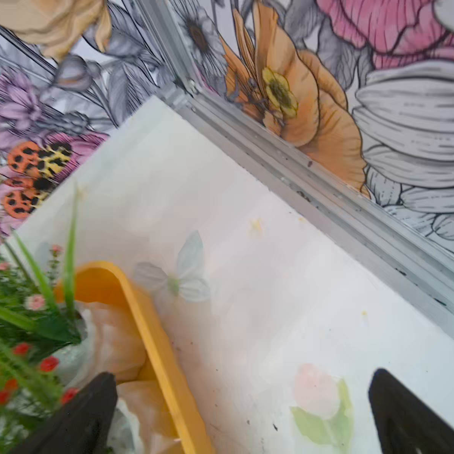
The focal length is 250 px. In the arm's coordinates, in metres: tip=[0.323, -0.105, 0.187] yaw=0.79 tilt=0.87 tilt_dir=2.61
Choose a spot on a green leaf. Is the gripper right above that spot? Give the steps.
Green leaf: pixel (310, 424)
Where the gripper would land: (291, 358)
Offset right in the picture ≈ 0.015 m
Offset up in the picture ≈ -0.051 m
Picture right, in the arm's axes = (cos(yaw), sin(yaw)) = (cos(0.79), sin(0.79)) = (0.704, 0.710)
Picture up, in the arm's axes = (-sin(yaw), cos(yaw)) = (-0.710, 0.704)
Move = offset right × picture right + offset up × picture up = 0.015 × (0.704, 0.710) + (-0.051) × (-0.710, 0.704) = (0.047, -0.025) m
New position = tip + move = (0.323, -0.105) + (0.047, -0.025) = (0.370, -0.130) m
Length of the move = √(0.047² + (-0.025)²) = 0.053 m
Lined up (within 0.02 m)? 0.053 ≥ 0.02, so no
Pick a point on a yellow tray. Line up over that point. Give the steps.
Yellow tray: pixel (103, 284)
Where the gripper would land: (291, 358)
Offset right in the picture ≈ -0.197 m
Offset up in the picture ≈ 0.069 m
Picture right, in the arm's axes = (cos(yaw), sin(yaw)) = (cos(0.79), sin(0.79)) = (0.704, 0.710)
Picture up, in the arm's axes = (-sin(yaw), cos(yaw)) = (-0.710, 0.704)
Move = offset right × picture right + offset up × picture up = -0.197 × (0.704, 0.710) + 0.069 × (-0.710, 0.704) = (-0.188, -0.091) m
New position = tip + move = (0.323, -0.105) + (-0.188, -0.091) = (0.135, -0.196) m
Length of the move = √((-0.188)² + (-0.091)²) = 0.209 m
Lined up to begin with (within 0.02 m)? 0.209 ≥ 0.02, so no
